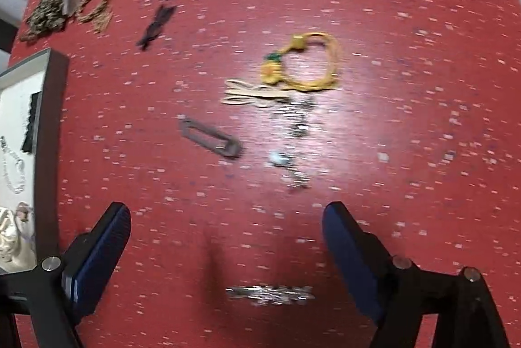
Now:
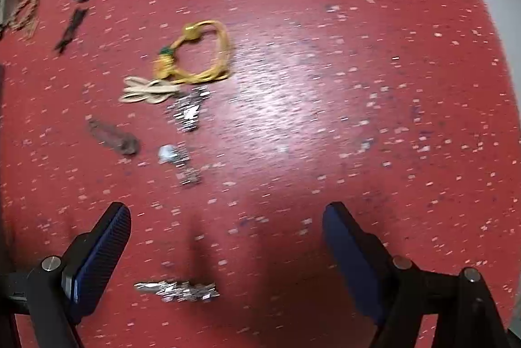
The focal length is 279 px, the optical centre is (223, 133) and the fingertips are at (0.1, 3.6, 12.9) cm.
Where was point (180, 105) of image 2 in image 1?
[288, 111]
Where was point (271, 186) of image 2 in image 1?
[372, 192]
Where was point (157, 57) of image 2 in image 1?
[264, 62]
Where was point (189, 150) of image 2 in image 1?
[296, 155]
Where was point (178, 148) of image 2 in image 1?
[285, 153]
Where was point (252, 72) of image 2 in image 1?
[356, 85]
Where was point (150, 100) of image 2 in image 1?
[255, 103]
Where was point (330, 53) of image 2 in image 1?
[421, 73]
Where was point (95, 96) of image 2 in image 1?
[189, 95]
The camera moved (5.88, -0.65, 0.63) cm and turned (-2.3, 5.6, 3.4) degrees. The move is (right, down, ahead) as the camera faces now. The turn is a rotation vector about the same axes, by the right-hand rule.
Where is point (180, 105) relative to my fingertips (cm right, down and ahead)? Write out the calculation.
Match in image 1: (288, 111)
Lens distortion: small
Corrected for the turn = (288, 111) rotated by (2.3, -5.6, -3.4) degrees = (258, 97)
Parallax in x = 258 - 180 = 78 px
Pixels from centre = 258 - 223 = 35 px
Depth = (focal length × move right - pixels from centre × move ahead) / parallax = (279 × 5.88 - 35 × 0.63) / 78 = (1640.52 - 22.05) / 78 = 1618.47 / 78 = 20.7 cm
Right of the camera = (x - centre x) × depth / focal length = (180 - 223) × 20.7 / 279 = -3.2 cm
Down from the camera = (y - centre y) × depth / focal length = (105 - 133) × 20.7 / 279 = -2.1 cm
Offset = (right, down, depth) - fingertips = (-3.2, -2.1, 20.7) - (0.1, 3.6, 12.9) = (-3.3, -5.7, 7.8) cm
Would the fingertips close on that exact spot? no
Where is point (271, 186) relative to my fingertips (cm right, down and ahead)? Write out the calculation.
Match in image 1: (372, 192)
Lens distortion: too large to triangulate
Depth by eye ≈ 18.0 cm
Right of the camera = (x - centre x) × depth / focal length = (271 - 223) × 18.0 / 279 = 3.1 cm
Down from the camera = (y - centre y) × depth / focal length = (186 - 133) × 18.0 / 279 = 3.4 cm
Offset = (right, down, depth) - fingertips = (3.1, 3.4, 18.0) - (0.1, 3.6, 12.9) = (3.0, -0.2, 5.1) cm
Would the fingertips close on that exact spot? no
